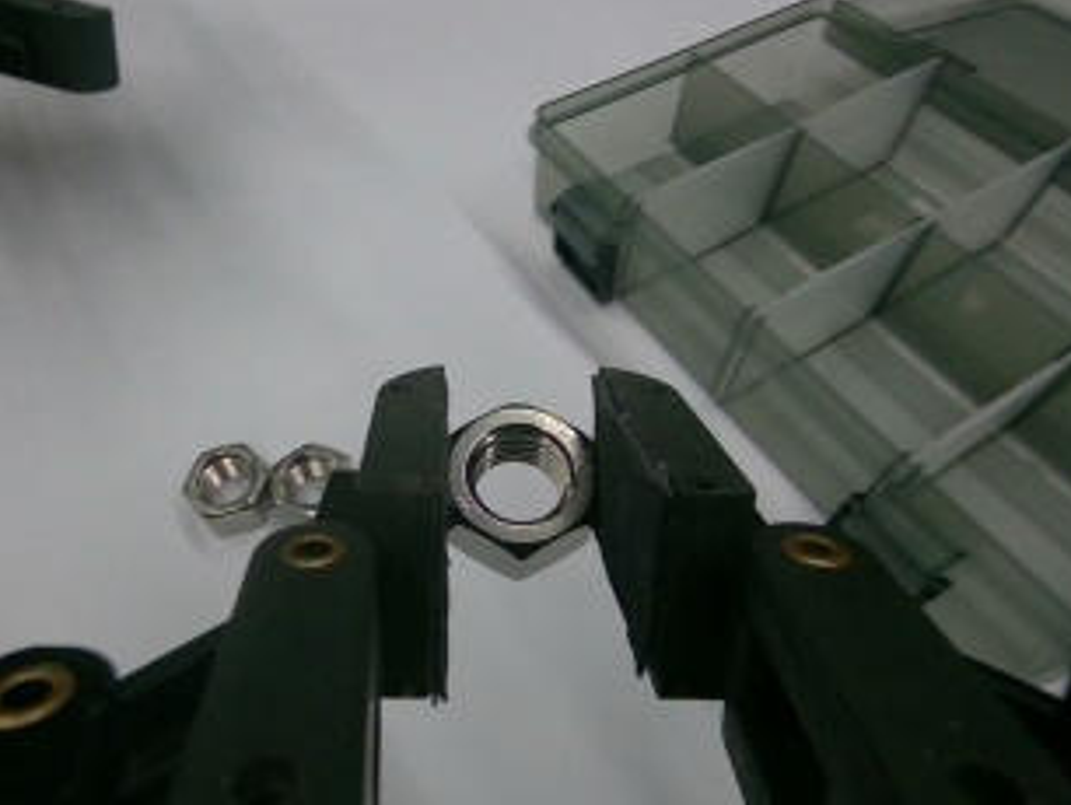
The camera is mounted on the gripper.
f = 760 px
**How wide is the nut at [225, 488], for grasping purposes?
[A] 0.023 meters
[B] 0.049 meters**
[A] 0.023 meters

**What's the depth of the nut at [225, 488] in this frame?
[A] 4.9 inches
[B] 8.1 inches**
[B] 8.1 inches

